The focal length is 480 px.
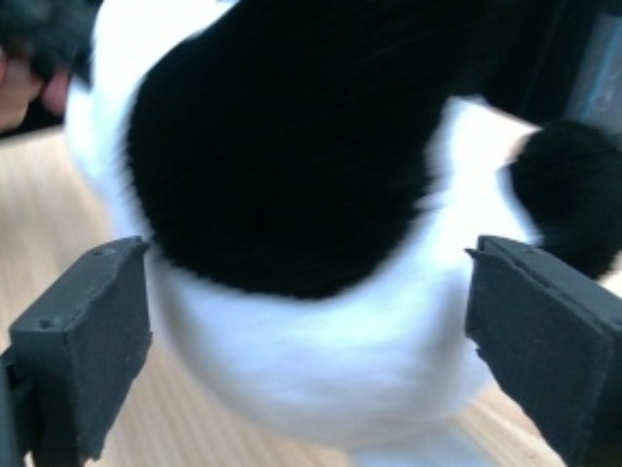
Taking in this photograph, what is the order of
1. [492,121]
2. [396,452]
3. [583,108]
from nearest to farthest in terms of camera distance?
[396,452]
[492,121]
[583,108]

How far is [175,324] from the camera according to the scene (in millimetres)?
135

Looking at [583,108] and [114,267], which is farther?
[583,108]

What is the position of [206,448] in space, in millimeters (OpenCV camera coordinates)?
(-47, 97, 208)

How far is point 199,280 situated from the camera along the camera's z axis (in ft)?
0.428

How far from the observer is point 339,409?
0.131m

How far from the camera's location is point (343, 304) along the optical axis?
0.128m

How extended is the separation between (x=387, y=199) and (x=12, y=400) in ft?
0.284

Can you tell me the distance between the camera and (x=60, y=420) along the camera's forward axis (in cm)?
6.6

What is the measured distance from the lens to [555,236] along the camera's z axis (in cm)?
13.5

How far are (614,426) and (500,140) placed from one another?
40.3 centimetres

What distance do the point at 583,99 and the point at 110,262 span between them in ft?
5.539

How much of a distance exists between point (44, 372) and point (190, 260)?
6.7cm

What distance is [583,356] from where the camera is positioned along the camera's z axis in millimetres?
73

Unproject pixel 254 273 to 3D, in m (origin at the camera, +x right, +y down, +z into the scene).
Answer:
(-0.015, 0.011, 0.127)

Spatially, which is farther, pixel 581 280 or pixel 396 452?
pixel 396 452

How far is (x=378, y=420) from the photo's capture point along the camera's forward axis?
13.4 centimetres

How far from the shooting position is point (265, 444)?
0.691 ft

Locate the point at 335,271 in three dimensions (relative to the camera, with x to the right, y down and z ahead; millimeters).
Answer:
(6, 10, 124)

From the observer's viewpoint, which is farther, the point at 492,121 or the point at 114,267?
the point at 492,121

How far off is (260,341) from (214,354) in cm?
1.5

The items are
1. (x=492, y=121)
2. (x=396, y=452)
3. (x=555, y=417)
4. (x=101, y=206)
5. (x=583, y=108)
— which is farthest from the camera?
(x=583, y=108)
